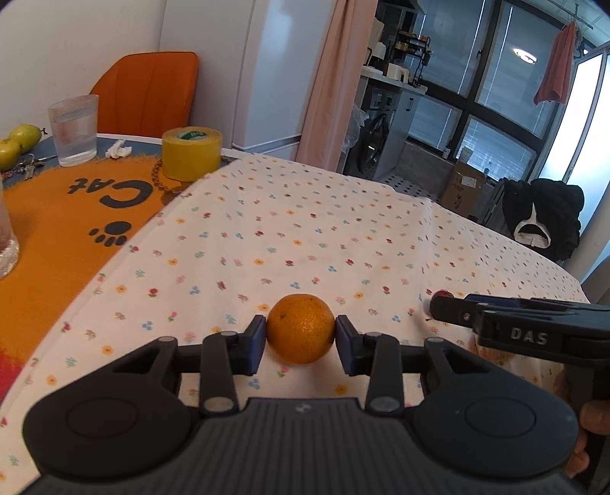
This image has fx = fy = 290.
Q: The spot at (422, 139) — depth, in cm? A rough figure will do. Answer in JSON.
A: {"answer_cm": 243}
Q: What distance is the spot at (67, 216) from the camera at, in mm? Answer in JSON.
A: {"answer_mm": 228}
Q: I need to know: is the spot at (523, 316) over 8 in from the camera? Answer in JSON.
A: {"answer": false}
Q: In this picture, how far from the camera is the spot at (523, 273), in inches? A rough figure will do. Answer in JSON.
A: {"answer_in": 13}
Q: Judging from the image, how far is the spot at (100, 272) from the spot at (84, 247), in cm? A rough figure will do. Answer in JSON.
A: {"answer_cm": 5}
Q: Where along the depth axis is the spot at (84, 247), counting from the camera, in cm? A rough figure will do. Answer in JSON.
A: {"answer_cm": 20}
